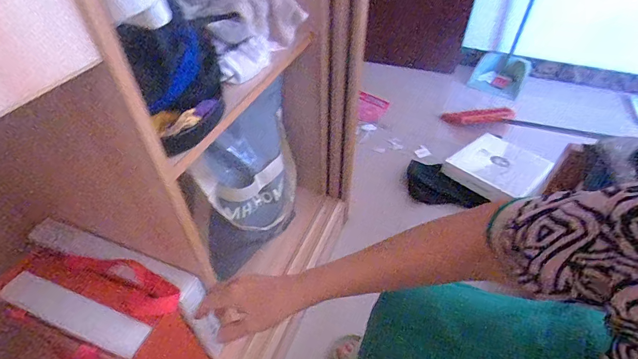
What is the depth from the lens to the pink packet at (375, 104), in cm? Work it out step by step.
Opposite edges: (367, 92), (367, 123)
Actual size parallel to the image plane: about 14.5 cm
Size in pixels = 123 - 92 = 31 px
Focal length: about 350 px
Depth = focal length * actual size / size in pixels = 350 * 14.5 / 31 = 163.7 cm
